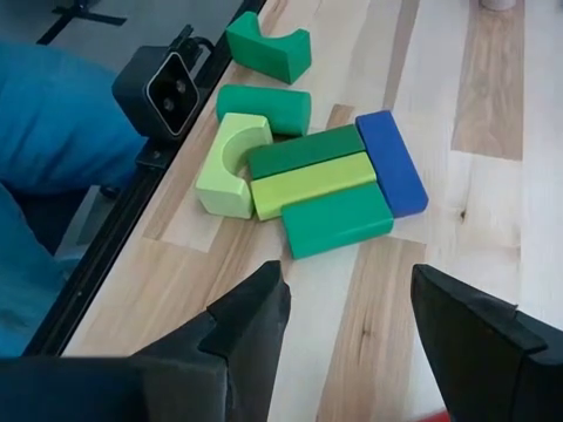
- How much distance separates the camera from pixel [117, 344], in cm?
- 21.3 cm
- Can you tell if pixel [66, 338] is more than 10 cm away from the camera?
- yes
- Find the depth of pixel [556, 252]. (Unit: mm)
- 200 mm
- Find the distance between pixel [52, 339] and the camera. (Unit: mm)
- 220 mm
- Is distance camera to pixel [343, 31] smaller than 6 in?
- no
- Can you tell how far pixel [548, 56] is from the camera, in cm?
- 27.8 cm
